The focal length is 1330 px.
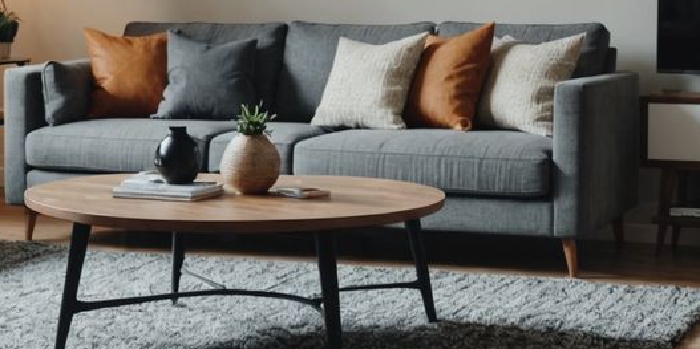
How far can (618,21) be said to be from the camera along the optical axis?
534 cm

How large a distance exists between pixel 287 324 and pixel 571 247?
4.12 ft

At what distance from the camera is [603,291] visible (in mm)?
4211

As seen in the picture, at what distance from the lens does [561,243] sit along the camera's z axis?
5098 mm

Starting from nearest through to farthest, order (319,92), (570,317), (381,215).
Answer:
(381,215) → (570,317) → (319,92)

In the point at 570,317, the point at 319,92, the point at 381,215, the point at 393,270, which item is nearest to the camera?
the point at 381,215

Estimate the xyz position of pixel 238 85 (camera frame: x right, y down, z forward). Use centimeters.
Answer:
(-44, -35, 528)

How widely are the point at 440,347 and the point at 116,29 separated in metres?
3.30

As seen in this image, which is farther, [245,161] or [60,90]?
[60,90]

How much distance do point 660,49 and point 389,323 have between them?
1.93 meters

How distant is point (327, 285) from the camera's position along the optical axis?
3.14 m

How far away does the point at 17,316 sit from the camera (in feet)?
12.3

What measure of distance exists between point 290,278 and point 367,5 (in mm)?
1774

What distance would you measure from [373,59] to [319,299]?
6.12 feet

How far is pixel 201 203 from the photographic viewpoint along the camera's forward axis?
133 inches

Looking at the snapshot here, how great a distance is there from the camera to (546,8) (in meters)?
5.44

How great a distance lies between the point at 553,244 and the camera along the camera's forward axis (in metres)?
5.19

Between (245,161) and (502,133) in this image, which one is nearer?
(245,161)

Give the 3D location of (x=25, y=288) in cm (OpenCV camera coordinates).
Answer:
(-102, 36, 413)

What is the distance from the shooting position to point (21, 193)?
17.2ft

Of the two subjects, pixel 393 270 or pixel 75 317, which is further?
pixel 393 270

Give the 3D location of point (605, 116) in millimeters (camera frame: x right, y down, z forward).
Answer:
(872, -201, 4598)

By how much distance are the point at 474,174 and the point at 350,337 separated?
3.71 feet
